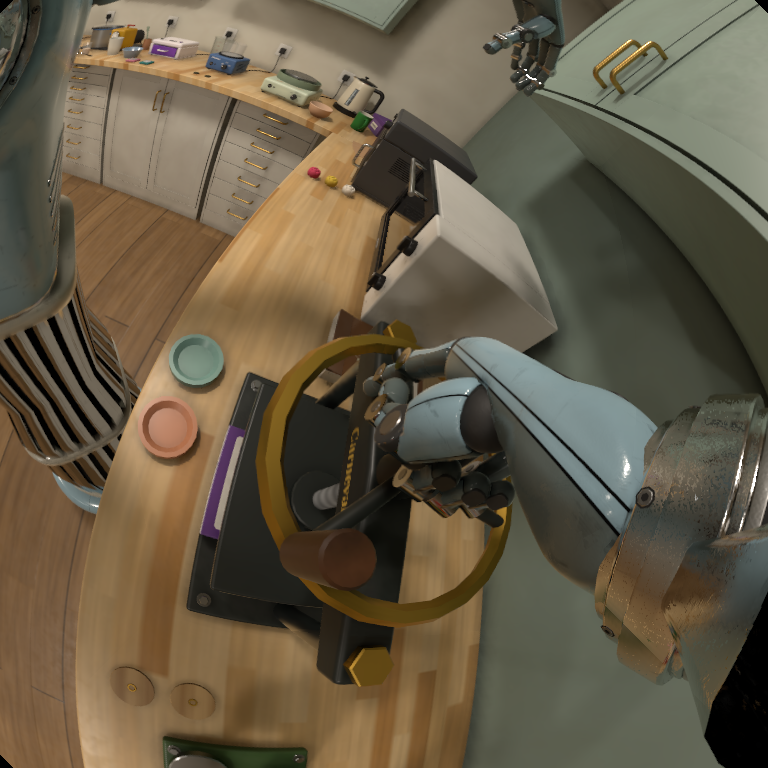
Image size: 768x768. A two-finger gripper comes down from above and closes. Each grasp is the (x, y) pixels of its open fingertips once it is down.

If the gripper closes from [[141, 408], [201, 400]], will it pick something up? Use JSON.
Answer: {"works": false, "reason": "slips"}

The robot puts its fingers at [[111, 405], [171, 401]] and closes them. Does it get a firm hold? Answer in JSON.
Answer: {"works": false, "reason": "finger_hits_object"}

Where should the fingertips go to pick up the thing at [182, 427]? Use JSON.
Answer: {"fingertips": [[136, 423], [197, 415]]}

